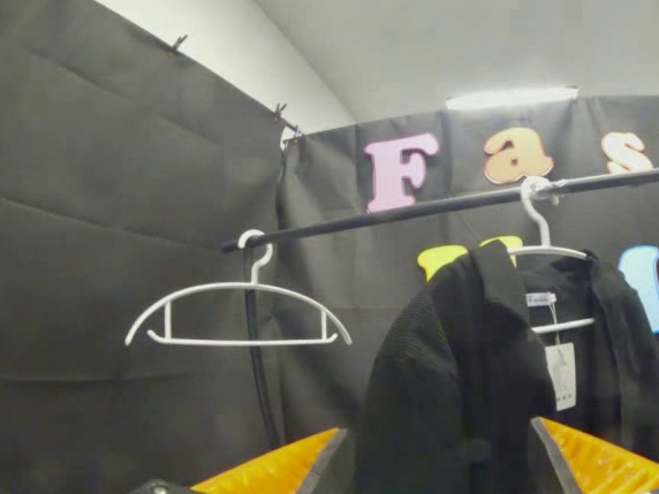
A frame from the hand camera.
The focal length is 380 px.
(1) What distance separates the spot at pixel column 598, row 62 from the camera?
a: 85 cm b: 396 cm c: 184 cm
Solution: c: 184 cm
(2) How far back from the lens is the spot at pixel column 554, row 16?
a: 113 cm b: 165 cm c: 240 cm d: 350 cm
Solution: b: 165 cm
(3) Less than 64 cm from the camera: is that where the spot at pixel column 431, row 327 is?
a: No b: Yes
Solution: b: Yes
